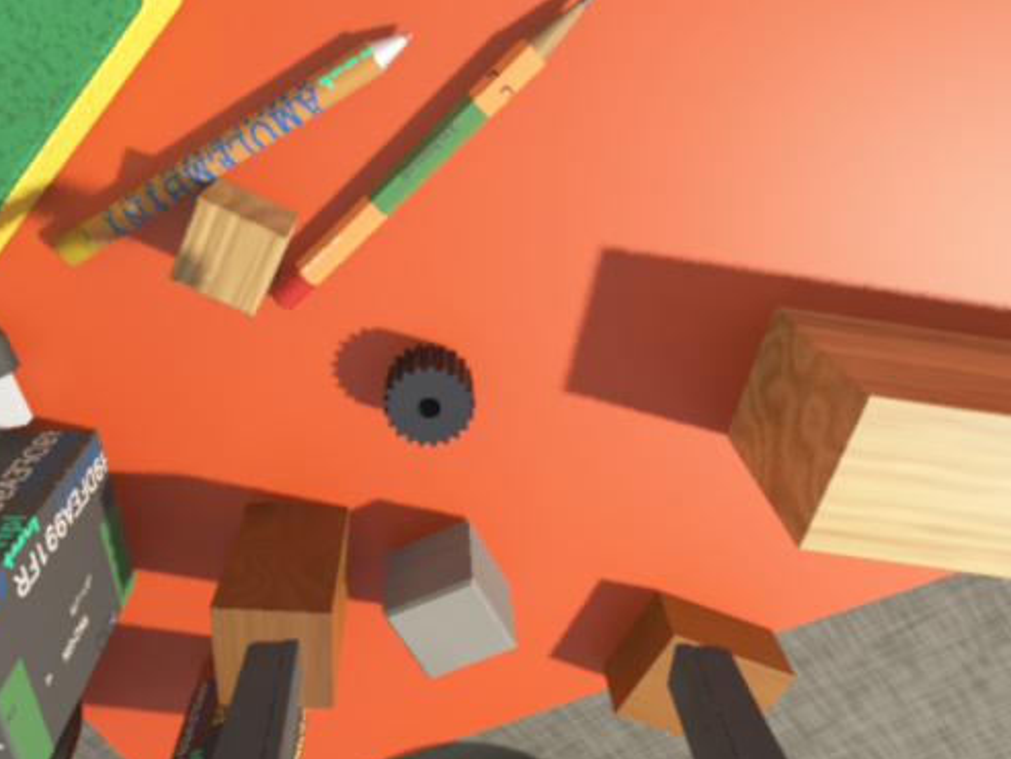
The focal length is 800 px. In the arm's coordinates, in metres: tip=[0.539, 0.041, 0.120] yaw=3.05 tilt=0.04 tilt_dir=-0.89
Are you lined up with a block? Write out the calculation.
Block: at (232, 245)
Going straight down, the gripper lands at: (462, 349)
Gap right in the picture ≈ -0.062 m
Gap up in the picture ≈ 0.040 m
Picture right, in the arm's axes = (cos(yaw), sin(yaw)) = (cos(3.05), sin(3.05)) = (-0.996, 0.091)
Picture up, in the arm's axes = (-sin(yaw), cos(yaw)) = (-0.091, -0.996)
Move = gap right · picture right + gap up · picture up = -0.062 · (-0.996, 0.091) + 0.040 · (-0.091, -0.996) = (0.058, -0.045) m
New position = tip + move = (0.539, 0.041) + (0.058, -0.045) = (0.597, -0.004) m
Length of the move = √(0.058² + (-0.045)²) = 0.073 m
Lined up (within 0.02 m)? 0.073 ≥ 0.02, so no
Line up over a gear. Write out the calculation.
Gear: at (429, 380)
Going straight down, the gripper lands at: (462, 349)
Gap right in the picture ≈ -0.010 m
Gap up in the picture ≈ -0.003 m
Picture right, in the arm's axes = (cos(yaw), sin(yaw)) = (cos(3.05), sin(3.05)) = (-0.996, 0.091)
Picture up, in the arm's axes = (-sin(yaw), cos(yaw)) = (-0.091, -0.996)
Move = gap right · picture right + gap up · picture up = -0.010 · (-0.996, 0.091) + (-0.003) · (-0.091, -0.996) = (0.010, 0.002) m
New position = tip + move = (0.539, 0.041) + (0.010, 0.002) = (0.549, 0.043) m
Length of the move = √(0.010² + 0.002²) = 0.010 m
Already lined up (within 0.02 m)? 0.010 < 0.02, so yes
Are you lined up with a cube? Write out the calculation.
Cube: at (448, 600)
Going straight down, the gripper lands at: (462, 349)
Gap right in the picture ≈ -0.002 m
Gap up in the picture ≈ -0.072 m
Picture right, in the arm's axes = (cos(yaw), sin(yaw)) = (cos(3.05), sin(3.05)) = (-0.996, 0.091)
Picture up, in the arm's axes = (-sin(yaw), cos(yaw)) = (-0.091, -0.996)
Move = gap right · picture right + gap up · picture up = -0.002 · (-0.996, 0.091) + (-0.072) · (-0.091, -0.996) = (0.009, 0.072) m
New position = tip + move = (0.539, 0.041) + (0.009, 0.072) = (0.548, 0.113) m
Length of the move = √(0.009² + 0.072²) = 0.073 m
Lined up (within 0.02 m)? 0.073 ≥ 0.02, so no
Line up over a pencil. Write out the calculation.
Pencil: at (427, 156)
Going straight down, the gripper lands at: (462, 349)
Gap right in the picture ≈ -0.011 m
Gap up in the picture ≈ 0.059 m
Picture right, in the arm's axes = (cos(yaw), sin(yaw)) = (cos(3.05), sin(3.05)) = (-0.996, 0.091)
Picture up, in the arm's axes = (-sin(yaw), cos(yaw)) = (-0.091, -0.996)
Move = gap right · picture right + gap up · picture up = -0.011 · (-0.996, 0.091) + 0.059 · (-0.091, -0.996) = (0.006, -0.060) m
New position = tip + move = (0.539, 0.041) + (0.006, -0.060) = (0.545, -0.019) m
Length of the move = √(0.006² + (-0.060)²) = 0.060 m
Already lined up (within 0.02 m)? 0.060 ≥ 0.02, so no
